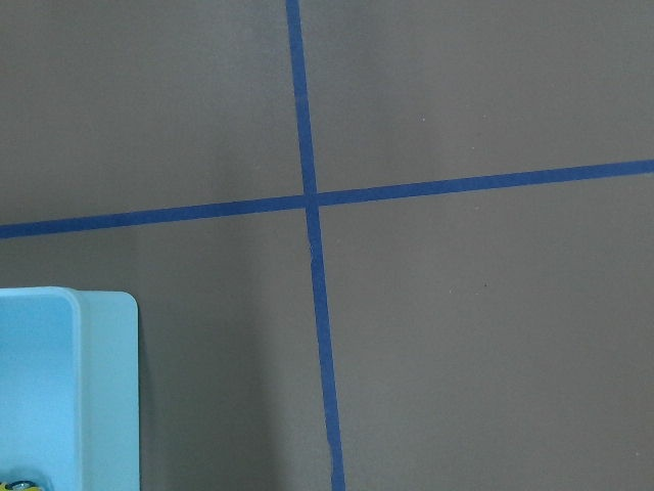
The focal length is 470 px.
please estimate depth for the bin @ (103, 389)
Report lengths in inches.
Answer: Approximately 11.4 in
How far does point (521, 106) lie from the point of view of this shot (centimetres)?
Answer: Approximately 37.4 cm
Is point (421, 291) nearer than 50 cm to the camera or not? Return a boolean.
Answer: True
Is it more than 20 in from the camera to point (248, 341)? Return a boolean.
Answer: False
